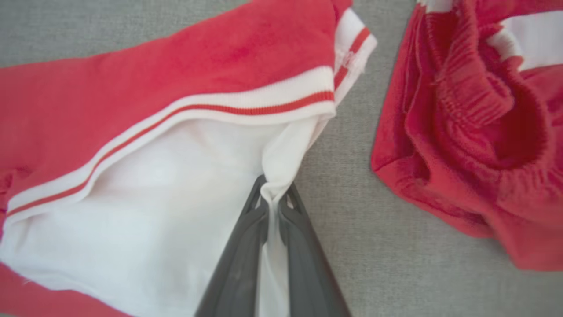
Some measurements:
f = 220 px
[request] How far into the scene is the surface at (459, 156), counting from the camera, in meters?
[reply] Around 0.095 meters
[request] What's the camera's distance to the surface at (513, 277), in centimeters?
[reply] Around 12.9 centimeters
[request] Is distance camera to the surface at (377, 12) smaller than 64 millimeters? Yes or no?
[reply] No
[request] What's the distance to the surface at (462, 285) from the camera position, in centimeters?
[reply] Around 12.7 centimeters
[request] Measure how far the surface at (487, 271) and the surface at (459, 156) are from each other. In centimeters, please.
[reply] Around 9.3 centimeters
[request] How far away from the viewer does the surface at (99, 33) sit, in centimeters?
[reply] Around 12.6 centimeters
